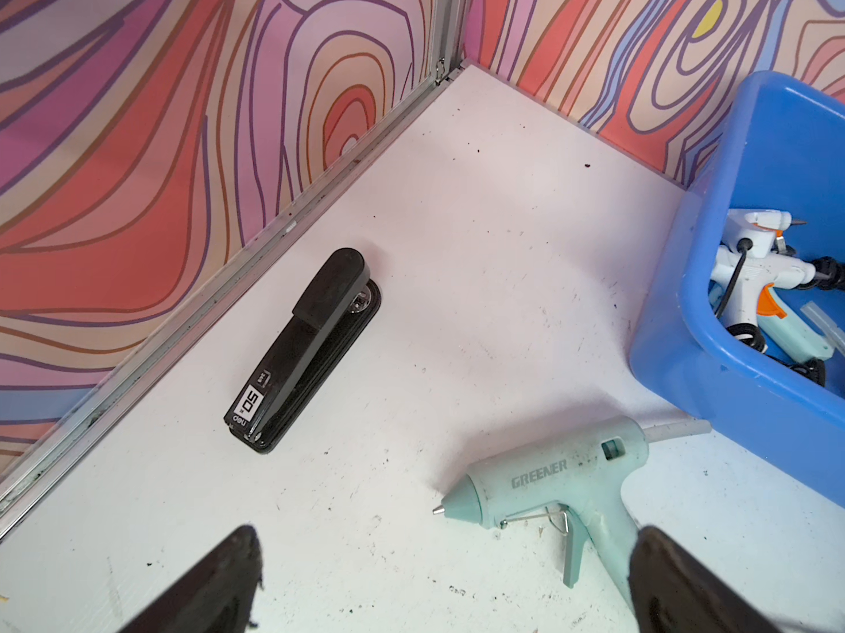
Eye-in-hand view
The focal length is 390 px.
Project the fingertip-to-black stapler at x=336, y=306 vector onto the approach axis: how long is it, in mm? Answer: approximately 193 mm
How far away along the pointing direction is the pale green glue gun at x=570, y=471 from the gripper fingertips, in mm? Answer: approximately 141 mm
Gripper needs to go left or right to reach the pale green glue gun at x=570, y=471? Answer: right
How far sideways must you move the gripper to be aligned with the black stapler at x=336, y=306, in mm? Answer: left: 77 mm
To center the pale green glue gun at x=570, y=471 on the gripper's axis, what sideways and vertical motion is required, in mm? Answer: right: 90 mm and down: 120 mm
